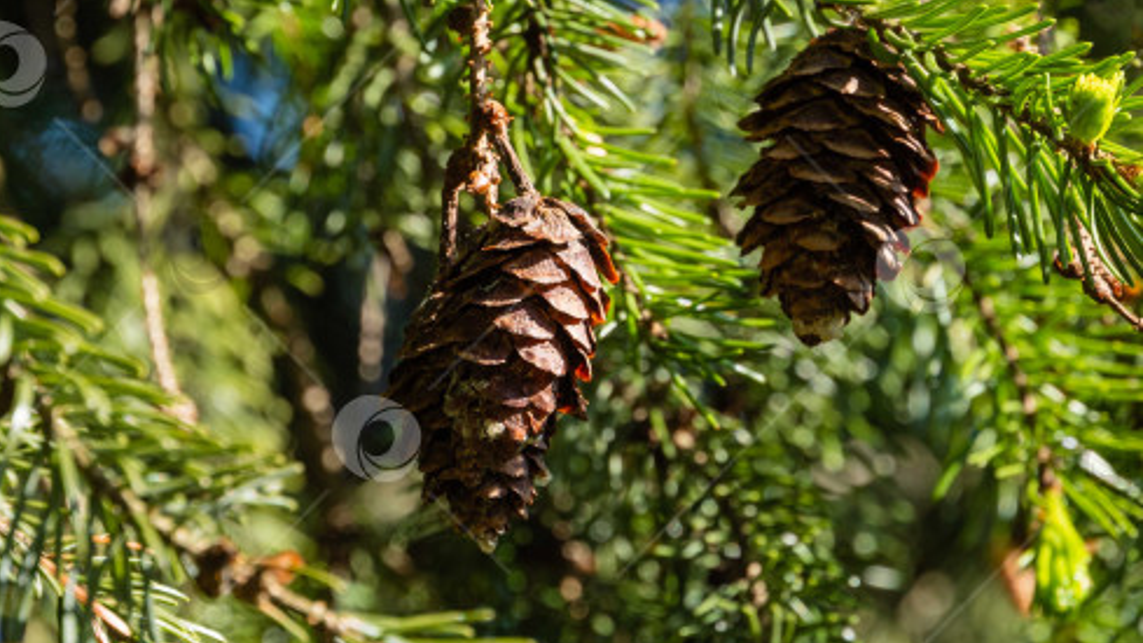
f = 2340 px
In this image, the depth of the brown twig at x=143, y=202 is roughly 482mm.
